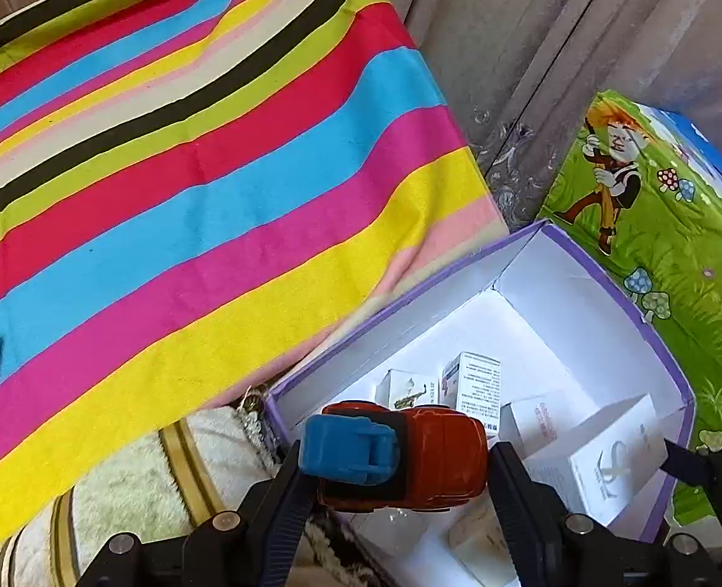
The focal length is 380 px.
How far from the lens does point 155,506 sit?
0.360 feet

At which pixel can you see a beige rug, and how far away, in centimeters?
(118, 514), 10.3 centimeters

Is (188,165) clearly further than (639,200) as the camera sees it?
No

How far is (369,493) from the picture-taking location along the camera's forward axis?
0.09 m

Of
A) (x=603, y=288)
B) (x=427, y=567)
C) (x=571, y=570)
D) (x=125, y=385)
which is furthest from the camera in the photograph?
(x=603, y=288)

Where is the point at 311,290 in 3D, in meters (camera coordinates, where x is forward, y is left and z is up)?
(0.227, 0.030, 0.002)

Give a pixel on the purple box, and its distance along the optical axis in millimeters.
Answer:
(587, 258), 304 millimeters

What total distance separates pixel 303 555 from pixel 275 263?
166 mm

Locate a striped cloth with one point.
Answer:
[174, 169]

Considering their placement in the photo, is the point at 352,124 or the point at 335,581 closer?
the point at 335,581

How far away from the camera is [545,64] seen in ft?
2.33

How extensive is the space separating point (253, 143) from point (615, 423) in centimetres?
31.3

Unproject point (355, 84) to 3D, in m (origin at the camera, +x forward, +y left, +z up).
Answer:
(0.279, 0.008, 0.172)

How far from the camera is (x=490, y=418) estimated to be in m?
0.27

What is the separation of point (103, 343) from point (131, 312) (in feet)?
0.08

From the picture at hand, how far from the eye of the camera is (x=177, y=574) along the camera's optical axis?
59 millimetres

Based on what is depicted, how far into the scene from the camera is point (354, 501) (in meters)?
0.10

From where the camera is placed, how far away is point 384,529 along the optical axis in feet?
0.70

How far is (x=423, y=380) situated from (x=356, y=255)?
0.357 ft

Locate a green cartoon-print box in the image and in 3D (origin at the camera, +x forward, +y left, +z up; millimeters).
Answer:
(704, 267), at (378, -482, 60)

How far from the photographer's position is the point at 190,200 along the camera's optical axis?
250 mm

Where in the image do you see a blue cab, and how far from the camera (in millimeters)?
(402,459), 94 millimeters
